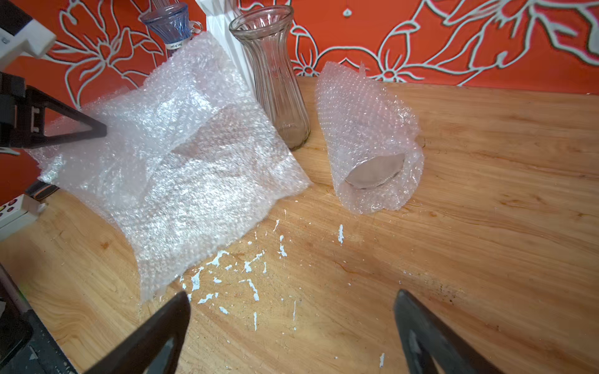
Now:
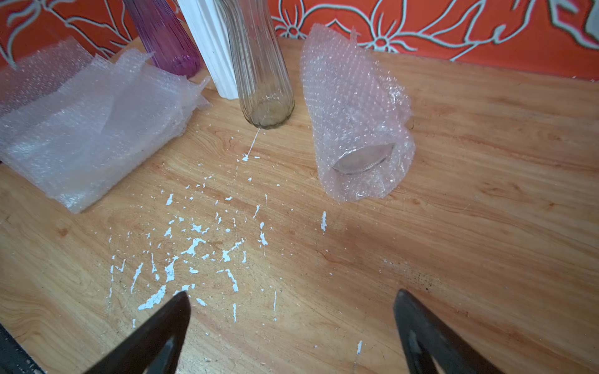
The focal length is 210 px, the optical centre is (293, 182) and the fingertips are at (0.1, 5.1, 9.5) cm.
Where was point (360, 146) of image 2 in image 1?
[371, 156]
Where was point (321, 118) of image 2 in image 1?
[334, 137]
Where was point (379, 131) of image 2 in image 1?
[388, 144]
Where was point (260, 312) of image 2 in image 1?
[280, 321]
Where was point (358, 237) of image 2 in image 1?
[375, 249]
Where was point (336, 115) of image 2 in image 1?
[348, 133]
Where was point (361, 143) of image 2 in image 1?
[371, 154]
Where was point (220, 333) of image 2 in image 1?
[241, 341]
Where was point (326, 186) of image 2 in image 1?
[342, 198]
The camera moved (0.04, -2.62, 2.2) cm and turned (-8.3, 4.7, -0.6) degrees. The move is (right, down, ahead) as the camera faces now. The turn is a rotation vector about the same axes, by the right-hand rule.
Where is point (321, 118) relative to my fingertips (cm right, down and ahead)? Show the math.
In image 1: (334, 137)
Lens distortion: small, but non-square pixels can throw off triangulation
Estimated depth: about 28.8 cm
Right of the camera: about 3.8 cm
Down from the camera: about -8.2 cm
Offset = (right, down, depth) - fingertips = (3.8, -8.2, 28.8) - (0.1, 5.1, 9.5) = (3.7, -13.3, 19.3) cm
Between the fingers? no
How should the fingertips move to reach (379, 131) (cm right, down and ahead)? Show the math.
In image 1: (388, 144)
Lens distortion: small
Corrected for the turn = (388, 144) rotated by (8.3, -4.7, 0.6) degrees = (372, 114)
Disparity in y = 114 - 131 = -17 px
Pixels from centre = 114 - 182 = -68 px
Depth = (focal length * move down - pixels from centre * move ahead) / disparity = (210 * (-2.62) - (-68) * 2.2) / (-17) = (-550.2 - (-149.6)) / (-17) = -400.6 / (-17) = 23.6 cm
Right of the camera: about 9.7 cm
Down from the camera: about -5.3 cm
Offset = (right, down, depth) - fingertips = (9.7, -5.3, 23.6) - (0.1, 5.1, 9.5) = (9.6, -10.4, 14.1) cm
Between the fingers? no
